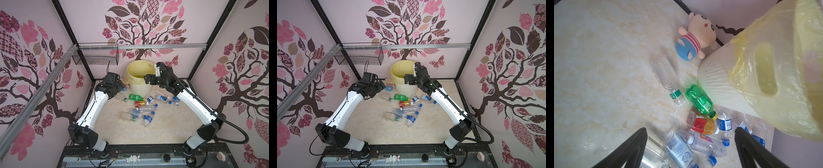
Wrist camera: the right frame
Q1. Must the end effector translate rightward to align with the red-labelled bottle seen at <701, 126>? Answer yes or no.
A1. Yes

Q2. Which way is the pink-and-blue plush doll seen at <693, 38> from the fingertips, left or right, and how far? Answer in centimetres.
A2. right by 1.7

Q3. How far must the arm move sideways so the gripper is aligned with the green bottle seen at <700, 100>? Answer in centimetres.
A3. right by 4.1

